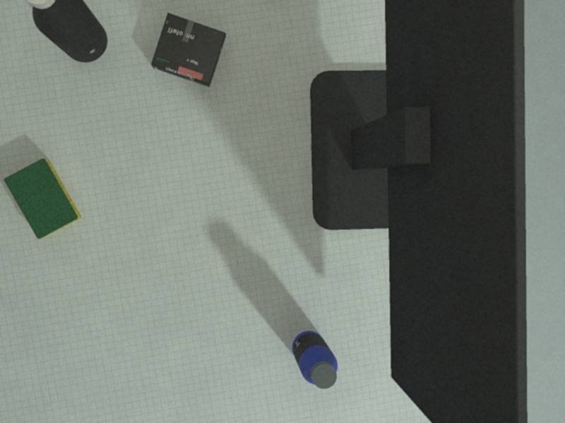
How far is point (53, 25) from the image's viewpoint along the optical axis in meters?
0.720

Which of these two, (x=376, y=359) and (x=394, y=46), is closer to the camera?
(x=394, y=46)

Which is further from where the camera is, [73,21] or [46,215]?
[46,215]

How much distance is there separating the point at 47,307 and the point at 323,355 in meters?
0.380

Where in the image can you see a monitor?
(439, 197)

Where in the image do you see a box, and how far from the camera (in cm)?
[188, 49], 86.9 cm

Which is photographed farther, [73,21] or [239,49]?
[239,49]

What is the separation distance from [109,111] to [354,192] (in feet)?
1.156

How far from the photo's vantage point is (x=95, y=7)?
2.901 feet

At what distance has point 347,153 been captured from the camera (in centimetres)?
91.3

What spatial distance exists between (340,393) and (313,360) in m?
0.153

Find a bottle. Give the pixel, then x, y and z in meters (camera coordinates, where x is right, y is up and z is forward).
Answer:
(315, 359), at (0.040, -0.182, 0.809)

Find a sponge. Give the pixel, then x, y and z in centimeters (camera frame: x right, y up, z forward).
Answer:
(42, 198), at (-31.2, 1.7, 86.2)

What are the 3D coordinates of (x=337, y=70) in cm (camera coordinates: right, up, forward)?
(7.5, 19.4, 90.9)

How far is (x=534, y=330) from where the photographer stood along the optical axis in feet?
5.480

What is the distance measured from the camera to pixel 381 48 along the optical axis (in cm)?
92.2

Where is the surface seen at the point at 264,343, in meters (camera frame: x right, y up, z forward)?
(-0.025, -0.185, 0.923)

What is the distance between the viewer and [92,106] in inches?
35.00

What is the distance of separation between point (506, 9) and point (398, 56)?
289 millimetres

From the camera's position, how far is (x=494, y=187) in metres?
0.501

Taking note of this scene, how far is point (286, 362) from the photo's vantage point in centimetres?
92.7
